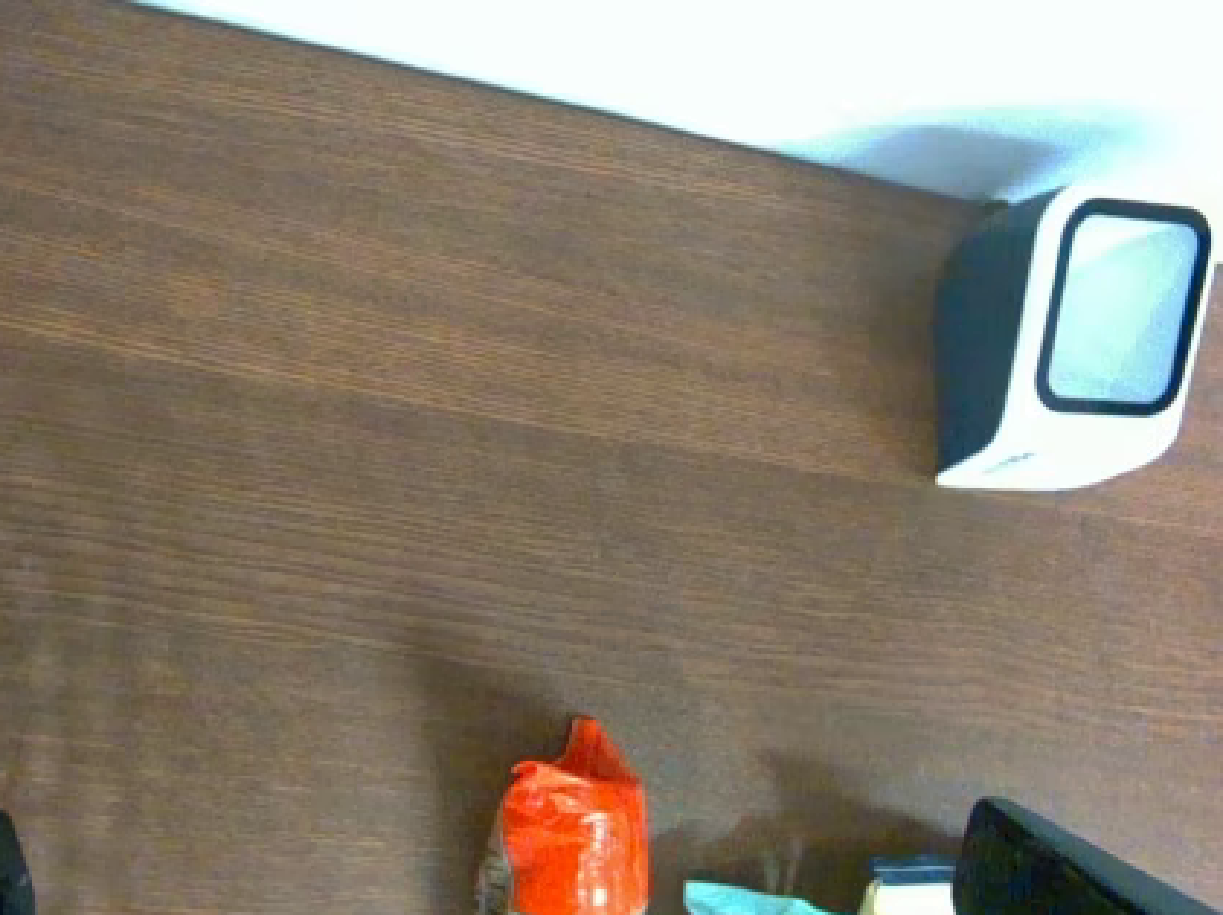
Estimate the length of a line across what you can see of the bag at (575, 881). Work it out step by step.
Physical size ≈ 6.1 cm
Endpoints: (480, 881), (646, 881)
Size in pixels = 646 − 480 = 166 px
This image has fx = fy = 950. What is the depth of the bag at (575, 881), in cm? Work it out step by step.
Depth = focal length × physical size / size in pixels = 950 × 6.1 / 166 = 34.9 cm
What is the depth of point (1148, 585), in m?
0.47
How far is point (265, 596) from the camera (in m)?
0.38
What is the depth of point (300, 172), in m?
0.40
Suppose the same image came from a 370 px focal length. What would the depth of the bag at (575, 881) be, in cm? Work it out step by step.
Depth = focal length × physical size / size in pixels = 370 × 6.1 / 166 = 13.6 cm
